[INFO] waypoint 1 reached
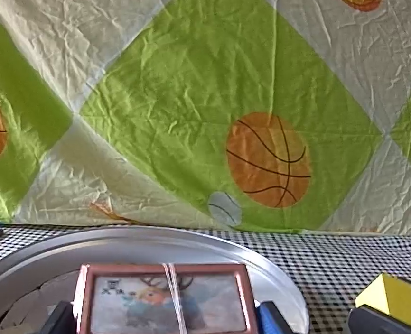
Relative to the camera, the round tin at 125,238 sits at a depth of 31 cm.
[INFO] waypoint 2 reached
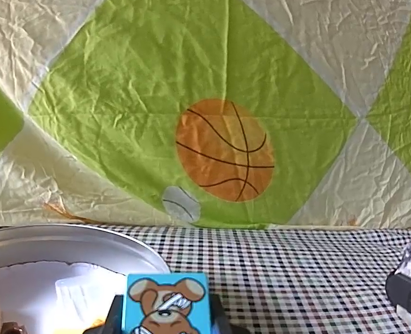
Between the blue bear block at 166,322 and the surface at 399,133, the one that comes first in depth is the blue bear block at 166,322.
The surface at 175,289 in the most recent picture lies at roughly 10 cm from the camera.
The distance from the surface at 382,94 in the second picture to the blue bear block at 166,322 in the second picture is 53 cm.
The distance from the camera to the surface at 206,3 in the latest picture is 39 cm.
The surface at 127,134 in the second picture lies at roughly 41 cm from the camera.
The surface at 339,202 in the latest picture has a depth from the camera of 49 cm.
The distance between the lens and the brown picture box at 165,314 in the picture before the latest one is 10 cm.
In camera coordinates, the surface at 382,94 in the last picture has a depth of 45 cm.
